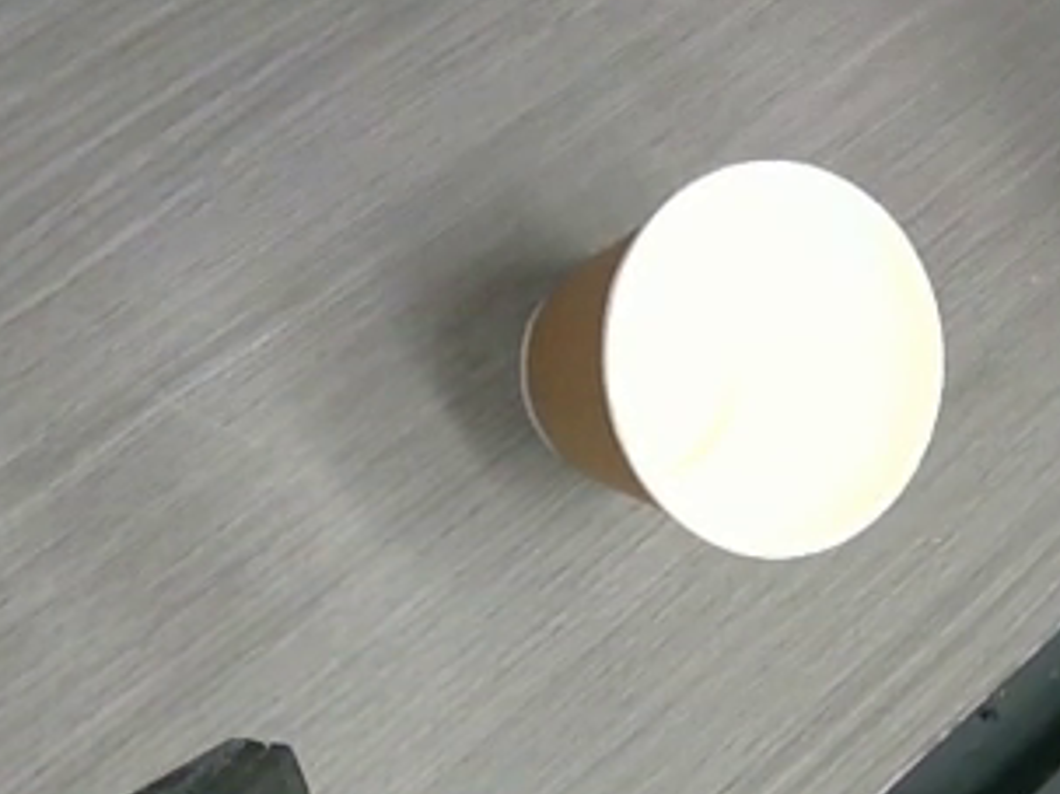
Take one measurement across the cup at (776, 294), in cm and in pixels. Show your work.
Physical span ≈ 8.6 cm
Endpoints: (660, 508), (840, 179)
Span in the image = √((840 - 660)² + (508 - 179)²) = 375 px
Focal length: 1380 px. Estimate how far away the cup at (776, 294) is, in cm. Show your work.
Depth = focal length × physical span / span in the image = 1380 × 8.6 / 375 = 31.6 cm
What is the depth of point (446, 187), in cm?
36.2
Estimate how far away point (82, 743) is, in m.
0.335
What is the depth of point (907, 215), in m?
0.431
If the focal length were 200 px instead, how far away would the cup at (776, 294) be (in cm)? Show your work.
Depth = focal length × physical span / span in the image = 200 × 8.6 / 375 = 4.6 cm
